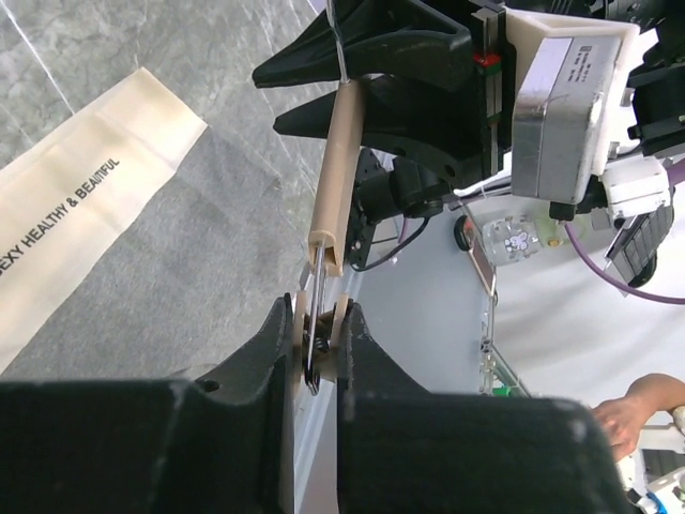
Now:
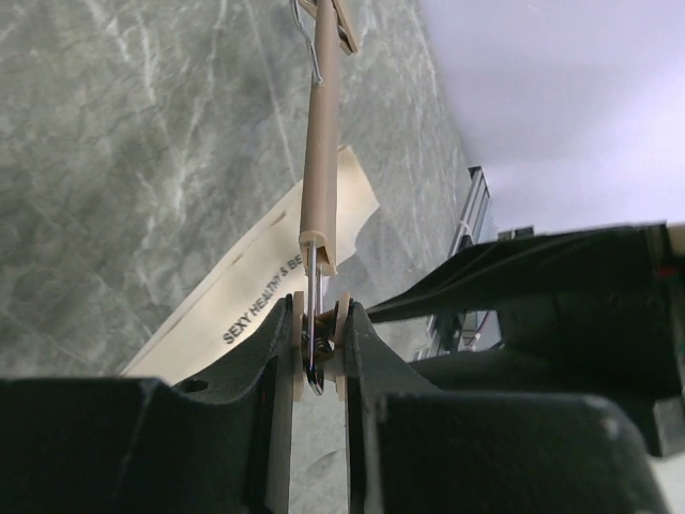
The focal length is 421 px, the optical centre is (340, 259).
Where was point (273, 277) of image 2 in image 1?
[55, 208]
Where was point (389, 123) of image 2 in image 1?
[217, 42]
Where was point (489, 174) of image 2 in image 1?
hidden
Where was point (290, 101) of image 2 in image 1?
[47, 28]
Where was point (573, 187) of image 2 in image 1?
hidden
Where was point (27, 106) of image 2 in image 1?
out of view
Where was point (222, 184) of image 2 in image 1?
out of view
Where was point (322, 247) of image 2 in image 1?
moved
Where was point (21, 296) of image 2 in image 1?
out of view
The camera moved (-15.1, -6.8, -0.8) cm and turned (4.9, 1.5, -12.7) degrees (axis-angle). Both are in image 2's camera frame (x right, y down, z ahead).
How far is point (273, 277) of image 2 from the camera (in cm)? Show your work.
In image 1: (55, 208)
Lens distortion: small
Without the rotation = (55, 208) rotated by (-4.9, -1.5, 12.7) degrees = (57, 181)
Disparity in x = 57 - 273 = -216 px
Pixels from centre = 57 - 340 = -283 px
Depth = (focal length * move right - pixels from centre * move ahead) / disparity = (421 * (-15.1) - (-283) * (-0.8)) / (-216) = (-6357.1 - 226.4) / (-216) = -6583.5 / (-216) = 30.5 cm
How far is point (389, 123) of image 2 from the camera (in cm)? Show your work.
In image 1: (217, 42)
Lens distortion: small
Without the rotation = (217, 42) rotated by (-4.9, -1.5, 12.7) degrees = (256, 63)
Disparity in x = 256 - 389 = -133 px
Pixels from centre = 256 - 340 = -84 px
Depth = (focal length * move right - pixels from centre * move ahead) / disparity = (421 * (-15.1) - (-84) * (-0.8)) / (-133) = (-6357.1 - 67.2) / (-133) = -6424.3 / (-133) = 48.3 cm
